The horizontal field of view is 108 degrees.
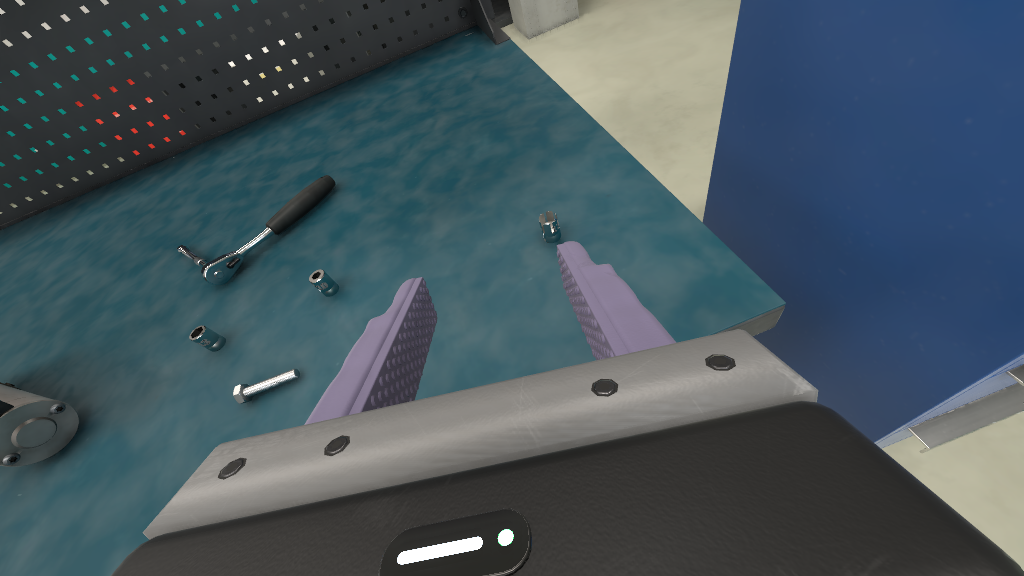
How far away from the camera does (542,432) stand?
0.201 ft

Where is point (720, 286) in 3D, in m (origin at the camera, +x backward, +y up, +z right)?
(-0.307, 0.001, 0.170)

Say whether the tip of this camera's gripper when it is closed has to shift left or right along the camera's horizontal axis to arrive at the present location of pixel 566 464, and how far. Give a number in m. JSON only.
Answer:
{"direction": "right", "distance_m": 0.016}

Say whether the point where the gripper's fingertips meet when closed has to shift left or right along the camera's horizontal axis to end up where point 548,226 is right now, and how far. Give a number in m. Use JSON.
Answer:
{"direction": "right", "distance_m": 0.044}

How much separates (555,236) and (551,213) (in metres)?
0.023

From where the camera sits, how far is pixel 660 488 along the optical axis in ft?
0.156

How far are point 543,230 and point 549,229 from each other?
0.011 meters

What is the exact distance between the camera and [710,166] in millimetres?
1526

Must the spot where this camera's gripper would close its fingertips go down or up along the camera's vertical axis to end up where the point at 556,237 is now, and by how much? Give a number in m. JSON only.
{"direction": "up", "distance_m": 0.048}

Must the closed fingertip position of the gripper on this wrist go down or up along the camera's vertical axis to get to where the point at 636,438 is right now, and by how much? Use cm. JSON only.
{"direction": "down", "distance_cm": 2.5}

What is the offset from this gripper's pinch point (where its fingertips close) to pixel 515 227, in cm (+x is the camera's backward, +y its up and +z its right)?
(-22.9, 6.4, 1.2)

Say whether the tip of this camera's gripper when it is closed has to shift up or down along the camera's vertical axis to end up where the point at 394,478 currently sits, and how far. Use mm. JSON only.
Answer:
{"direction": "down", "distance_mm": 33}

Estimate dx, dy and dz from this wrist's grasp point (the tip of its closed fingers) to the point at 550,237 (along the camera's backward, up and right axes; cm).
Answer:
(-19.3, 4.8, 4.7)

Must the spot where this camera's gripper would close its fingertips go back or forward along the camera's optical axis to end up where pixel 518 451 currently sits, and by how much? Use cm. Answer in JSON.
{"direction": "back", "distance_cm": 12.7}

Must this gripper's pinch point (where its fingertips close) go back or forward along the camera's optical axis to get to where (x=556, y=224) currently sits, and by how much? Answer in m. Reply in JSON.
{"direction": "forward", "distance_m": 0.184}

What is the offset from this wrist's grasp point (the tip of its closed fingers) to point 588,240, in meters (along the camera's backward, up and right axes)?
(-0.190, 0.045, 0.085)

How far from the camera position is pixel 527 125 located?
53.8 centimetres

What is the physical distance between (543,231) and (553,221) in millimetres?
19

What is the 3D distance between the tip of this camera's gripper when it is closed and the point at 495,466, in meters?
0.132

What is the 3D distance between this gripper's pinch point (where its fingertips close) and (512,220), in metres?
0.249
